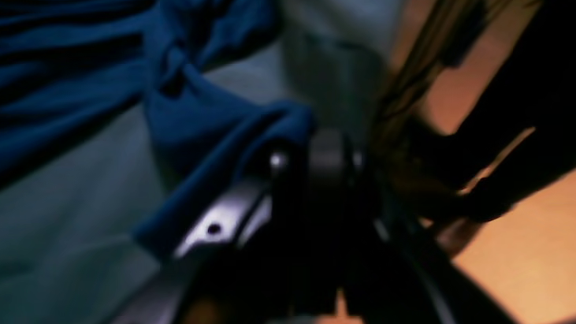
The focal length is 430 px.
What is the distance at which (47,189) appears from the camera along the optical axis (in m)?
0.297

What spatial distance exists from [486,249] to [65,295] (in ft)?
3.964

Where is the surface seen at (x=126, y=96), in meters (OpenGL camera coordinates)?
(-0.122, 0.049, -0.342)

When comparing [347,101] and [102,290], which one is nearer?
[102,290]

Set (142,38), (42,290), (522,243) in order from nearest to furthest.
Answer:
(42,290)
(142,38)
(522,243)

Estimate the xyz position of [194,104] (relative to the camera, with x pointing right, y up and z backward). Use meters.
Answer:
(-0.069, 0.042, -0.331)

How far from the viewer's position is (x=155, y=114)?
0.328 metres

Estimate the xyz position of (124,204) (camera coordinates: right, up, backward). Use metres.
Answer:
(-0.110, -0.030, -0.298)

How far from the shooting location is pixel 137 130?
0.330m

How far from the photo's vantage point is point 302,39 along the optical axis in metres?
0.406

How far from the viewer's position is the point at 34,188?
11.65 inches

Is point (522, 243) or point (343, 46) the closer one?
point (343, 46)

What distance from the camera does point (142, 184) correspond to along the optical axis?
307 mm

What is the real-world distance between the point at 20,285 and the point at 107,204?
0.226 ft

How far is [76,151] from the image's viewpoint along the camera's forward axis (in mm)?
315

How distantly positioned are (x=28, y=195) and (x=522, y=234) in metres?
1.327

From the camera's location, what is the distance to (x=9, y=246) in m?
0.272

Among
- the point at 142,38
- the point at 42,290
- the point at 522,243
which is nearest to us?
the point at 42,290

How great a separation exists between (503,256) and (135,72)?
1.193m

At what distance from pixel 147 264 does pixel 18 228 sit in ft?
0.273

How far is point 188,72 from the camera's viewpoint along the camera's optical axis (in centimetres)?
34.4

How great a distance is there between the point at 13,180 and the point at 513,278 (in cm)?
125.1

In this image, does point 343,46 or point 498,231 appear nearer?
point 343,46
